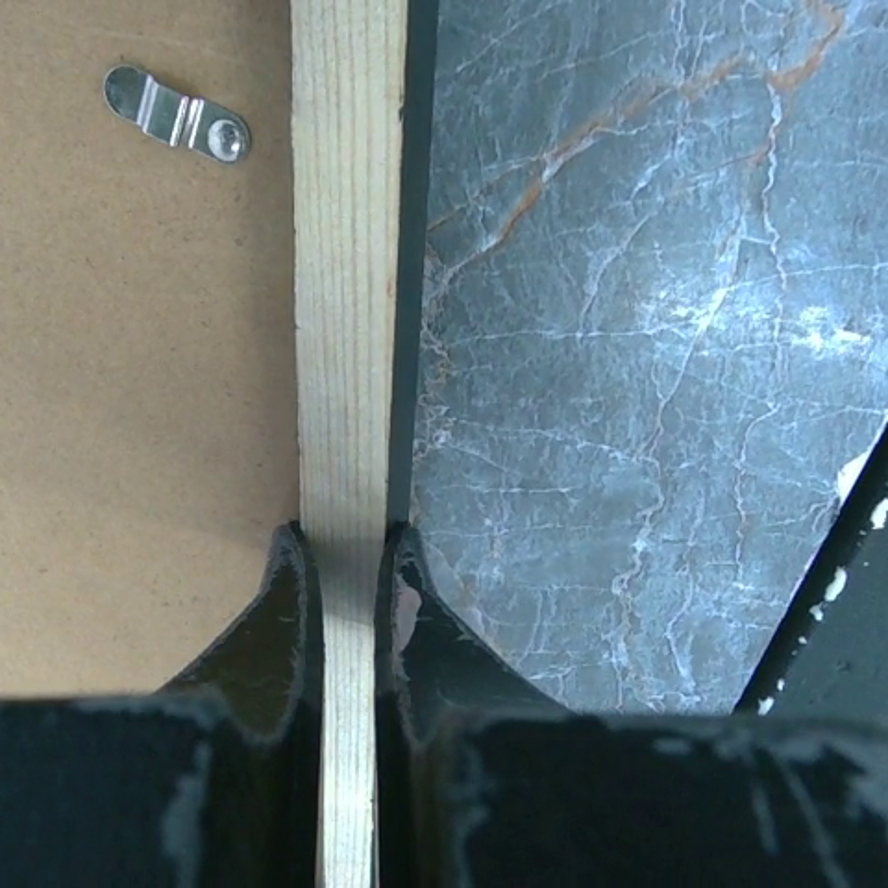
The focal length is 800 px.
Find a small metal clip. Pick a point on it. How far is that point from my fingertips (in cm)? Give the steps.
Where the fingertips would meet: pixel (355, 546), depth: about 14.9 cm
Small metal clip: pixel (187, 121), depth: about 14.2 cm
Ahead = object depth - fingertip depth = 14.2 - 14.9 = -0.7 cm
Right of the fingertips: about -3.0 cm
Down from the fingertips: about -7.7 cm
Total distance = sqrt(ahead^2 + right^2 + down^2) = sqrt((-0.7)^2 + (-3.0)^2 + (-7.7)^2) = 8.3 cm
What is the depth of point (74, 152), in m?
0.149
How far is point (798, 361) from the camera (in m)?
0.159
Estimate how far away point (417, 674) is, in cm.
8.2
